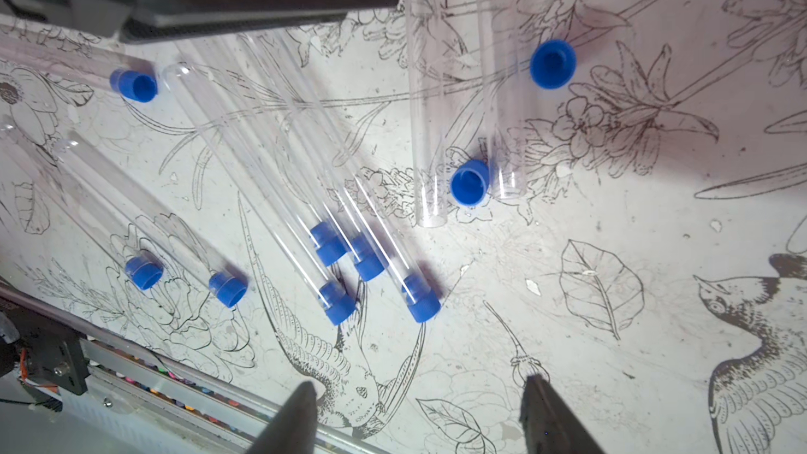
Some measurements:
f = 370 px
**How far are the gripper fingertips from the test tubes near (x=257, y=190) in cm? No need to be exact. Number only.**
16

